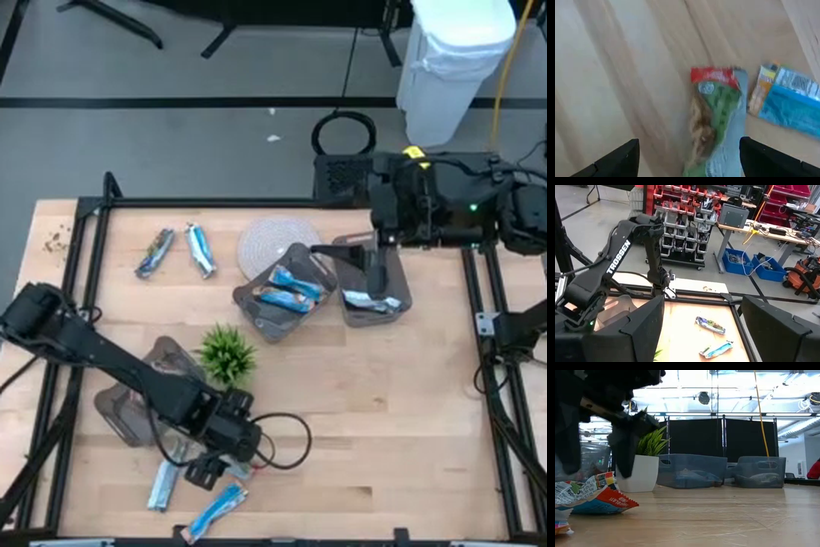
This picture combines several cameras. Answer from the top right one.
### what's the forward distance to the blue bar at (x=806, y=105) from the fingertips along the gripper's pointing direction
0.026 m

### you need to point at the blue bar at (x=806, y=105) - up or down in your camera picture?
Up

### To get my fingers lined up with the blue bar at (x=806, y=105), which way and how far do I move sideways?
Right 0.082 m

